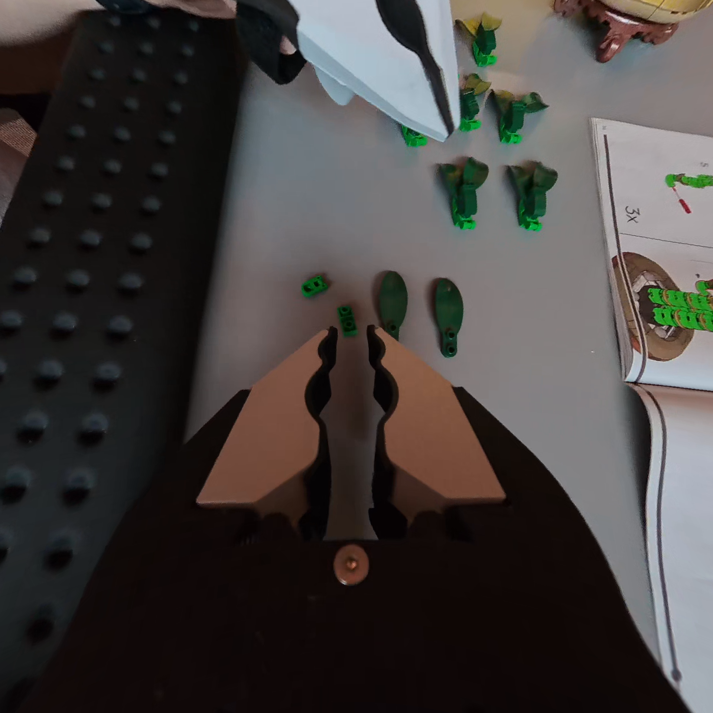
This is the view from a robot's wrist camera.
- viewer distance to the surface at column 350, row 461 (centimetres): 14.8
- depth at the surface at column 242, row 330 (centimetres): 16.0
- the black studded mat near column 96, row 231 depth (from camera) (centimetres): 14.5
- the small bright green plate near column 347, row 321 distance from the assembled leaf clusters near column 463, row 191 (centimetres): 10.5
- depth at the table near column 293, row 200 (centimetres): 18.3
